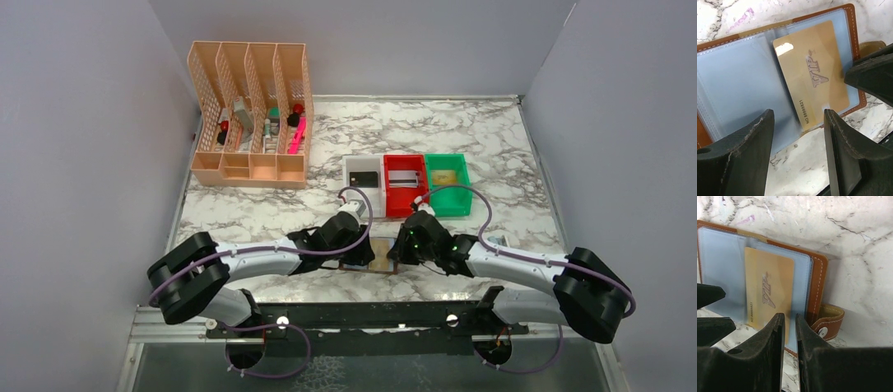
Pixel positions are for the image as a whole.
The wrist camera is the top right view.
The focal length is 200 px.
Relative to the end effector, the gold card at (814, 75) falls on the right.
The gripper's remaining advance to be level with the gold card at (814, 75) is 3 cm.
